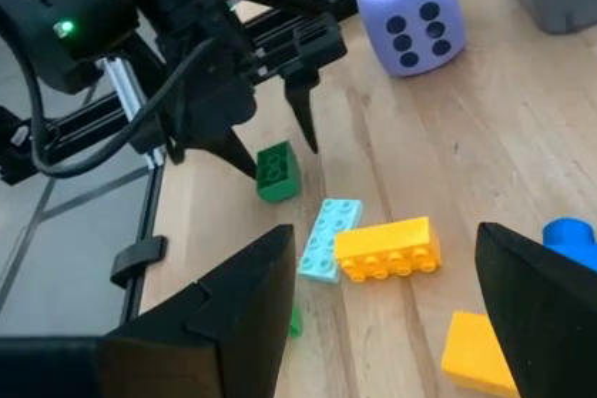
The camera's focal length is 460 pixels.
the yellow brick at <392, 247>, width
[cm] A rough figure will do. 3
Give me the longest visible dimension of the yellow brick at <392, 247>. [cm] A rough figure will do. 7
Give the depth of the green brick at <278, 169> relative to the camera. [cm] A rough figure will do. 39
